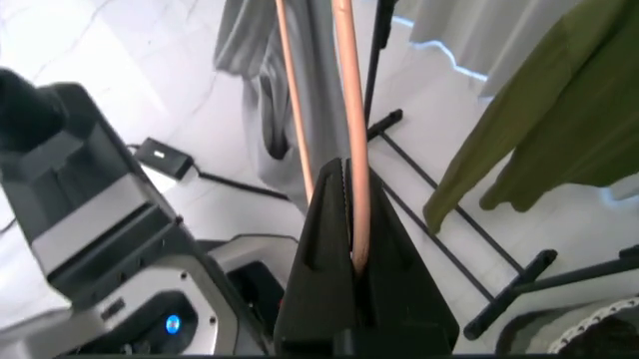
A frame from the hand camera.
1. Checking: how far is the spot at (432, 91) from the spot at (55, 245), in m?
Just about 1.38 m.
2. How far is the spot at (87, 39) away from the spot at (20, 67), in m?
The distance is about 0.31 m.
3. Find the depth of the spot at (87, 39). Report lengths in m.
Looks like 1.56 m.
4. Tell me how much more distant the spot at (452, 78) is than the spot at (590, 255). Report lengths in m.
Looks like 0.35 m.
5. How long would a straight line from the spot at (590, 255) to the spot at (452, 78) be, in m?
Approximately 0.85 m.
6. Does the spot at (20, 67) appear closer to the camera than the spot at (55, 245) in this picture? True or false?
false
